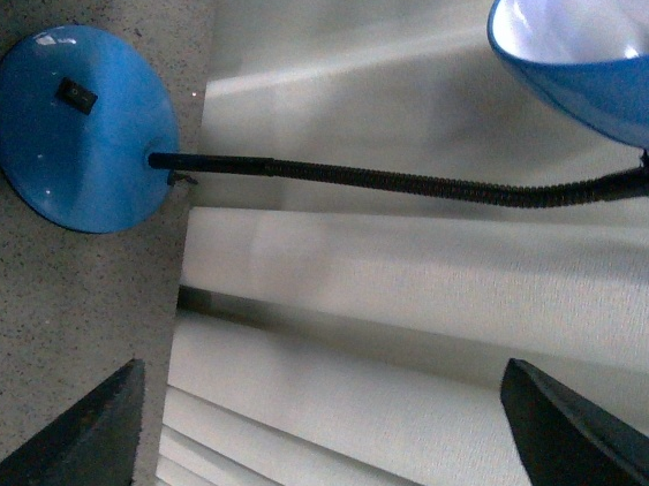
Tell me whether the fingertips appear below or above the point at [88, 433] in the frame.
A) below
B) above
B

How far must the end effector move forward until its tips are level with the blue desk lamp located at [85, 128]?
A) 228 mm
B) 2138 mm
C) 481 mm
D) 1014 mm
A

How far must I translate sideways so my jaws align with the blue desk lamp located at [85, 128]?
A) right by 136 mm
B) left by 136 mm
B

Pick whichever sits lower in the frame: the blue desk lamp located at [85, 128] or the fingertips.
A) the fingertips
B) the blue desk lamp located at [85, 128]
A

